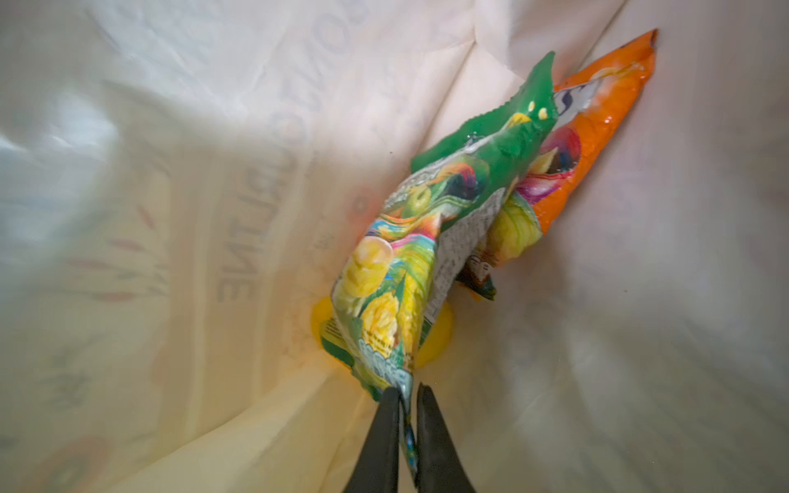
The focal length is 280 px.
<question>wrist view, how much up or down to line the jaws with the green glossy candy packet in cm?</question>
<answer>Just 4.7 centimetres up.</answer>
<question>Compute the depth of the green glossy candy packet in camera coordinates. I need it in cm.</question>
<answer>It's 10.6 centimetres away.</answer>
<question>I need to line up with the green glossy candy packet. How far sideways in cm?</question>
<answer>Estimate: 1.3 centimetres right.</answer>
